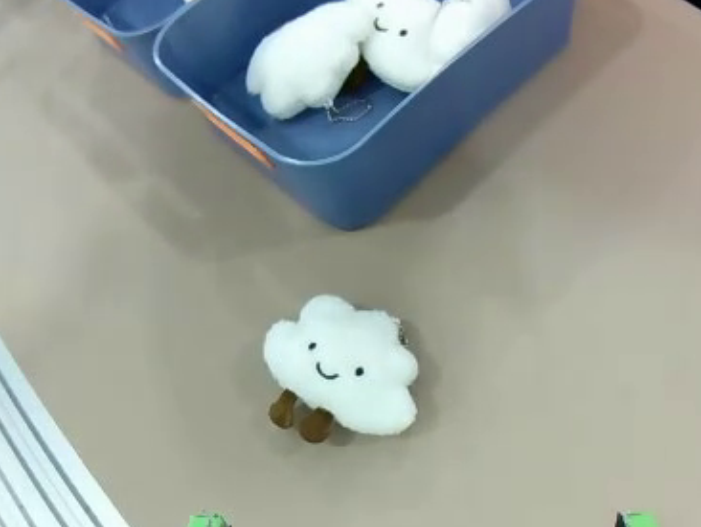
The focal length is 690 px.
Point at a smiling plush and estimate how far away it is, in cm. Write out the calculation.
Pixel: (343, 363)
Edges: (273, 373), (414, 359)
Size in pixels = √((414 − 273)² + (373 − 359)²) = 142 px
Real size ≈ 8.6 cm
Depth = focal length × real size / size in pixels = 690 × 8.6 / 142 = 41.8 cm
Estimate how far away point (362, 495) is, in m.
0.42
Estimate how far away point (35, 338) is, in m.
0.49
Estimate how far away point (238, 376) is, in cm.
45.4
